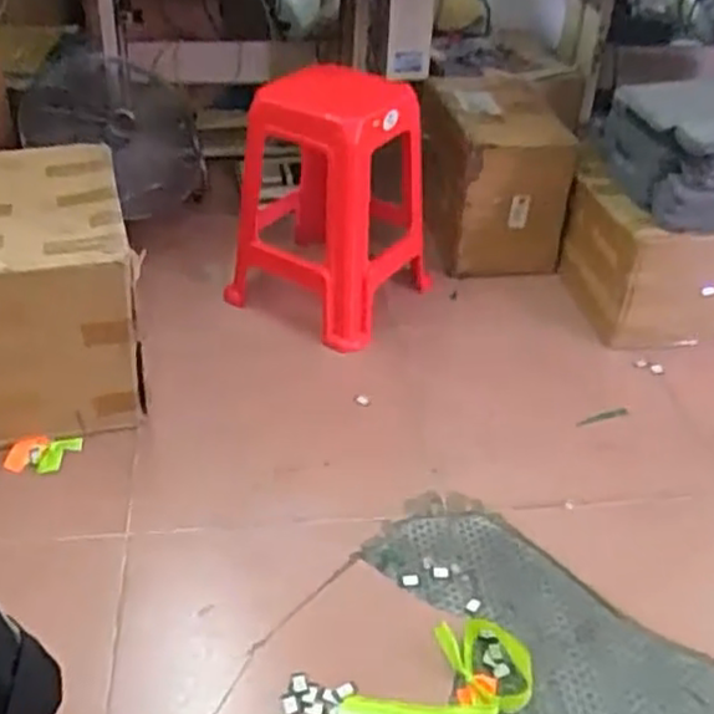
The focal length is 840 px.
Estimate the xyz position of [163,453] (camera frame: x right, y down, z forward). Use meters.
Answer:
(-0.378, 0.186, 1.636)

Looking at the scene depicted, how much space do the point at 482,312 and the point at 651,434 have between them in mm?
493

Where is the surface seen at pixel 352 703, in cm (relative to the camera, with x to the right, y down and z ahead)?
(-0.7, 50.7, 125.4)

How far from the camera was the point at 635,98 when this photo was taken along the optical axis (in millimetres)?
1874

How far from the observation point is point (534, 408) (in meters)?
1.766

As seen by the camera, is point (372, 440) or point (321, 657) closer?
point (321, 657)

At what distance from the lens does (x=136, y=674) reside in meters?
1.294

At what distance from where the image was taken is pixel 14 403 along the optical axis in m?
1.549

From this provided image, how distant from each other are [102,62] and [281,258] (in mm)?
828

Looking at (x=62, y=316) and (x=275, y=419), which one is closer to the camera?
(x=62, y=316)

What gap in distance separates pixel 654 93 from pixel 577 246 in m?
0.387

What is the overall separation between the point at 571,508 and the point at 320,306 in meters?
0.740

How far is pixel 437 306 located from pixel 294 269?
0.395 metres

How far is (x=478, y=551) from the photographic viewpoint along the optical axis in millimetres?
1496

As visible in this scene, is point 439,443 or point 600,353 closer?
point 439,443

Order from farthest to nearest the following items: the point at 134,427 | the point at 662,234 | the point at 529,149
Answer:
the point at 529,149
the point at 662,234
the point at 134,427

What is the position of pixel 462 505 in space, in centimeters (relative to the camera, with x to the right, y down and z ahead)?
(19.5, 27.4, 157.7)

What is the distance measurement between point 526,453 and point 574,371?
29.8 cm

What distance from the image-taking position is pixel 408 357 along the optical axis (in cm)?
188.5

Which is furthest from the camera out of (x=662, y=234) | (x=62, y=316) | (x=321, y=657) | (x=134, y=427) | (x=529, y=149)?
(x=529, y=149)

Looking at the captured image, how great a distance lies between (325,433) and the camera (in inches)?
67.55

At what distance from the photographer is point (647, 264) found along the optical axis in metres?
1.883

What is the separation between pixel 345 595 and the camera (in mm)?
1399
